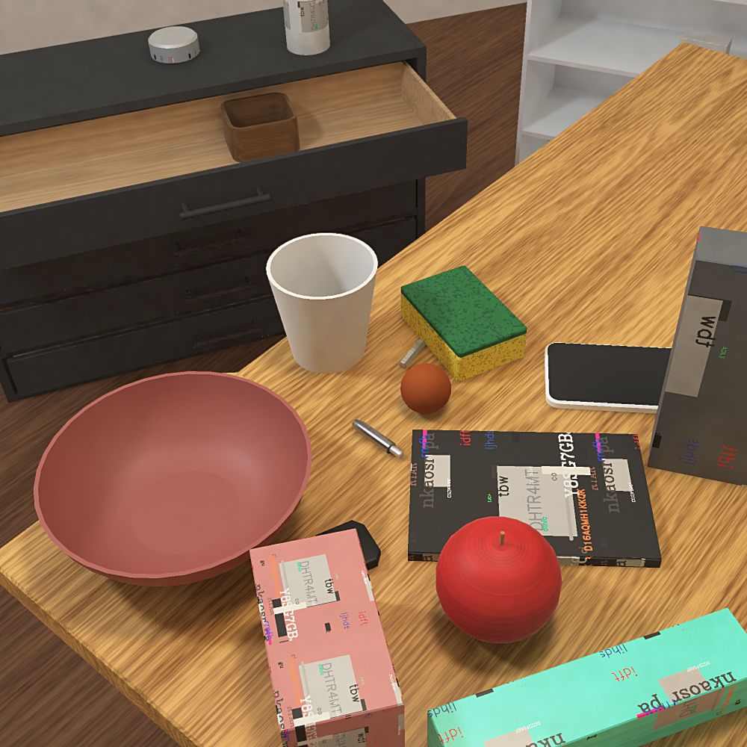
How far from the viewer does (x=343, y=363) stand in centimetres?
81.2

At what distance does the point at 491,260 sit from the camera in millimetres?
927

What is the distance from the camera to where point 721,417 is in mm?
678

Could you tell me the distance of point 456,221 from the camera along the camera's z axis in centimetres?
97.7

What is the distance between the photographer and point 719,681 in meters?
0.559

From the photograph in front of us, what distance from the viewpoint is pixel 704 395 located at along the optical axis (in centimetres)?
67.0

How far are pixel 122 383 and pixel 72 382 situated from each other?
0.314 feet

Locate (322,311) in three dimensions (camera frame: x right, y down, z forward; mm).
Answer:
(-39, -47, 758)

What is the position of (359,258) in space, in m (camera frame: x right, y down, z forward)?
(-0.011, -0.094, 0.808)

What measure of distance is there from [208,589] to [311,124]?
1.237m

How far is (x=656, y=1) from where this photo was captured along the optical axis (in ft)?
6.261

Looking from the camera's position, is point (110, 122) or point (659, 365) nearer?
point (659, 365)

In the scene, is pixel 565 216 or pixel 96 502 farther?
pixel 565 216

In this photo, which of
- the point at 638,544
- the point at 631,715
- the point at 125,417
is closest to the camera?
the point at 631,715

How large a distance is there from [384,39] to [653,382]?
1.159 meters

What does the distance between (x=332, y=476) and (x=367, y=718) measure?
0.241m

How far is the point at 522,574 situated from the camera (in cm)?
58.3
